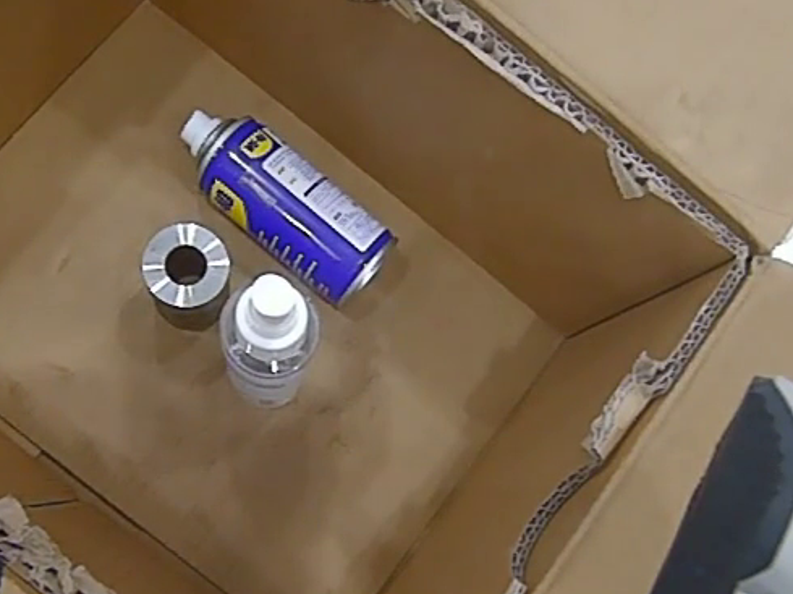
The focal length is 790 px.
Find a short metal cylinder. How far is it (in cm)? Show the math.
Pixel: (182, 264)
Edge pixels: (141, 275), (228, 275)
Span in the image = 228 - 141 = 87 px
Physical span ~ 3.7 cm
Depth = focal length * physical span / span in the image = 790 * 3.7 / 87 = 33.6 cm
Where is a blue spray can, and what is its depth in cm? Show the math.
Pixel: (305, 222)
Edge pixels: (188, 121), (371, 276)
Span in the image = sqrt((371 - 188)**2 + (276 - 121)**2) = 240 px
Physical span ~ 11.6 cm
Depth = focal length * physical span / span in the image = 790 * 11.6 / 240 = 38.2 cm
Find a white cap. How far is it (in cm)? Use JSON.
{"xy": [269, 311], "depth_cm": 27.3}
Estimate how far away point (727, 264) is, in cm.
27.8
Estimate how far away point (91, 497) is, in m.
0.365
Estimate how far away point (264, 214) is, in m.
0.368
